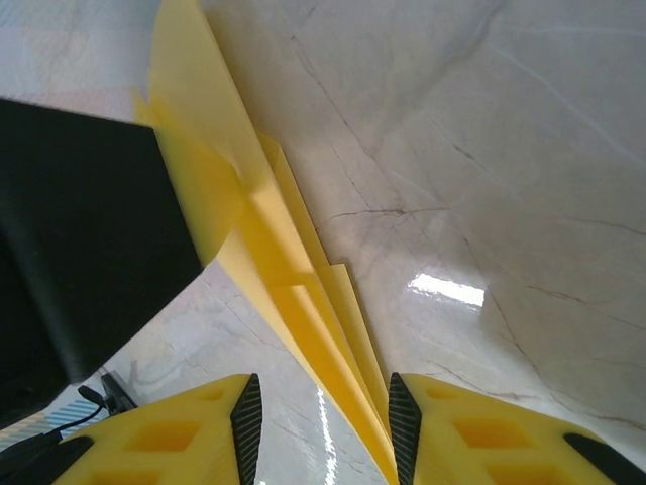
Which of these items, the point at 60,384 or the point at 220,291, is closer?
the point at 60,384

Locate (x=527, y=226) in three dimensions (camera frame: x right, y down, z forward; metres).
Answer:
(0.044, -0.004, 0.083)

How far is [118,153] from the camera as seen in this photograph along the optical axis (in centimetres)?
8.9

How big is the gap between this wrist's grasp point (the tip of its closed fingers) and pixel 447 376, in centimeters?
3.9

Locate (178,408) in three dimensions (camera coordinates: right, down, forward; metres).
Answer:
(-0.026, 0.030, 0.072)

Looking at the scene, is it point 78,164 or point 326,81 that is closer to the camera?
point 78,164

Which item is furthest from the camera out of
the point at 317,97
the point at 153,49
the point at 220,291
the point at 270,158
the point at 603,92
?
the point at 220,291

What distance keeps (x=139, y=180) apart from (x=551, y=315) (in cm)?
9.7

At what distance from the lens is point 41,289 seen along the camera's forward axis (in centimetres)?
7.9

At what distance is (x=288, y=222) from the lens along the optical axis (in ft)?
0.432

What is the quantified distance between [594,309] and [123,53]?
217 millimetres

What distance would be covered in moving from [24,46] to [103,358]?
351mm

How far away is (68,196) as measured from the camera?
0.082m

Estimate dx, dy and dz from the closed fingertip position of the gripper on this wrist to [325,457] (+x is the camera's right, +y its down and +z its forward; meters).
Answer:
(0.002, 0.060, 0.083)

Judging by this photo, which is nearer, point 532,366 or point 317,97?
point 532,366

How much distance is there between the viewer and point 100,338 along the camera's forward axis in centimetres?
8.4

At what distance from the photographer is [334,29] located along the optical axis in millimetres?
102

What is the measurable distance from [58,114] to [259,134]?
65 millimetres

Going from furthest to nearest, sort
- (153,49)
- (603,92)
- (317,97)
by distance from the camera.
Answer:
(153,49)
(317,97)
(603,92)

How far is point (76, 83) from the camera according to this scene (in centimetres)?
25.7

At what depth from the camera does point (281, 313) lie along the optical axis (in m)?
0.149

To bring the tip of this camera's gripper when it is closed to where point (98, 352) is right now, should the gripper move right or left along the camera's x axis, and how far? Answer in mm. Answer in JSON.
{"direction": "left", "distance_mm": 48}

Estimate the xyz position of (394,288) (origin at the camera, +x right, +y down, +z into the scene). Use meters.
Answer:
(0.022, 0.013, 0.115)

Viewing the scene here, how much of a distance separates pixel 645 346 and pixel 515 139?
0.152 feet

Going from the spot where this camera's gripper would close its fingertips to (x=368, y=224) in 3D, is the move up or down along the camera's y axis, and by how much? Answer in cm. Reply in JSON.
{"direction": "up", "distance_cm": 4.1}

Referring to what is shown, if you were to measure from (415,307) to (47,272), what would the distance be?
0.089 meters

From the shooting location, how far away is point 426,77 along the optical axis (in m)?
0.088
